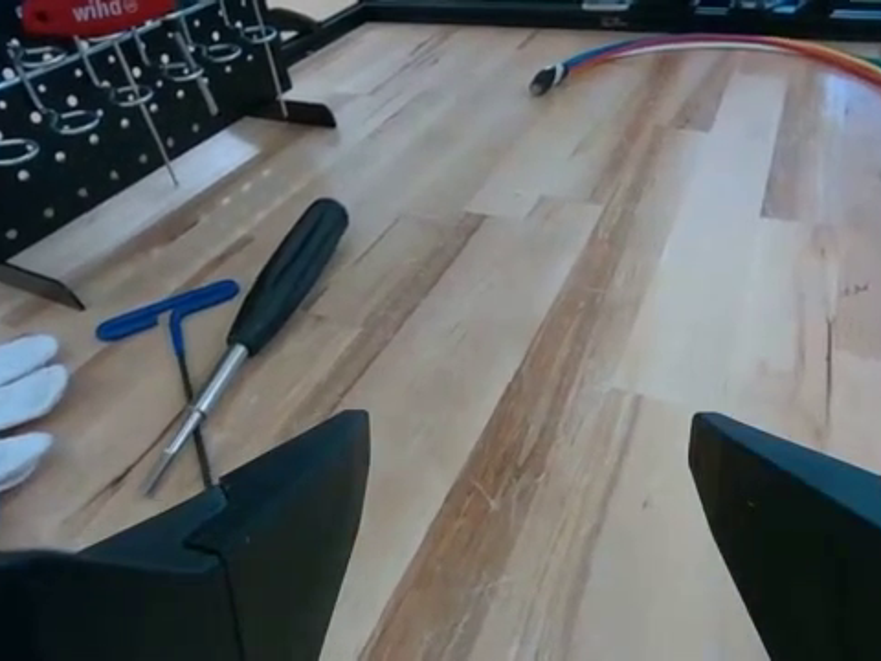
Query: If this photo were flipped left to right, which half would the screwdriver at pixel (x=278, y=294) appear in, left or right?
Result: right
Query: If grasping right here misses the screwdriver at pixel (x=278, y=294), should the retry be further to the left or right in the camera view?
Result: left
